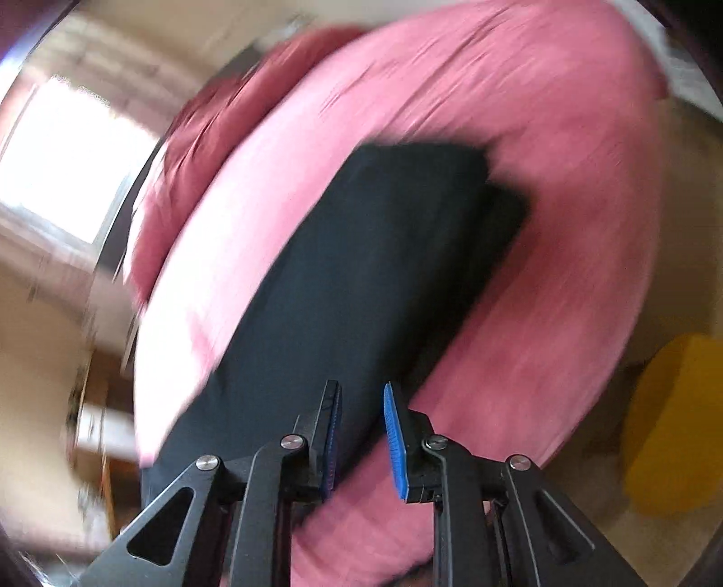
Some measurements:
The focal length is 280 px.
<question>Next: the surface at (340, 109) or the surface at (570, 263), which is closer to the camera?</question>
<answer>The surface at (570, 263)</answer>
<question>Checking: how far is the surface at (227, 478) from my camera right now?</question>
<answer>2.5 in</answer>
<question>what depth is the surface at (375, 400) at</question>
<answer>6.1 in</answer>
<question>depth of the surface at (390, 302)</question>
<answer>6.3 in</answer>
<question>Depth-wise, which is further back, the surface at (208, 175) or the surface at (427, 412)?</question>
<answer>The surface at (208, 175)</answer>
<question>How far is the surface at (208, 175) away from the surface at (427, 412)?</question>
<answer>44.5 in</answer>
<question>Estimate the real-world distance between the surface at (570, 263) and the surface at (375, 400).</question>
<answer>5.4 in</answer>
